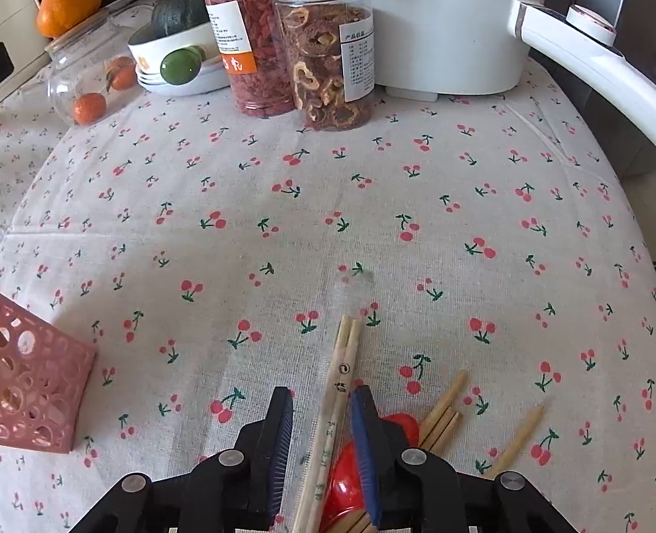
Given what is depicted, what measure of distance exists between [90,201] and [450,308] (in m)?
0.268

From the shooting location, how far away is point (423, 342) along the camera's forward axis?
0.140m

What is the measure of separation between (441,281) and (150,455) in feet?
0.548

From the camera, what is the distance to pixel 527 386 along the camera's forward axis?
0.124m

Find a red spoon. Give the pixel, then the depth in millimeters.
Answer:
[347, 476], 106 millimeters

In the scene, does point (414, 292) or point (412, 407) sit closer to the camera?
point (412, 407)

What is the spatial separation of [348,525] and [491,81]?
0.987 ft

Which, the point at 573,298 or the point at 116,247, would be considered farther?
the point at 116,247

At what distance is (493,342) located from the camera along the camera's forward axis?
0.137 meters

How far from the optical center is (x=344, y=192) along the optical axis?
186 mm

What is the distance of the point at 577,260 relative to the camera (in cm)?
15.4

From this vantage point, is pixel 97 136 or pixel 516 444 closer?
pixel 516 444

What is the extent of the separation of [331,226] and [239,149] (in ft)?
0.318

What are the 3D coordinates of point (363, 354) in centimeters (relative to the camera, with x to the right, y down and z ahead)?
(1.6, 3.9, 14.0)

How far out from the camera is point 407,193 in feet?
0.600

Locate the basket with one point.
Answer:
[4, 380]

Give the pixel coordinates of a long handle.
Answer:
[638, 99]

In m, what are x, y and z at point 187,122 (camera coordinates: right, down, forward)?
(-0.118, -0.127, 0.243)

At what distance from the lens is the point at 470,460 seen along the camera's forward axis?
111mm

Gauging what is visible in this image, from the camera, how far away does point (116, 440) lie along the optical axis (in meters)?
0.123
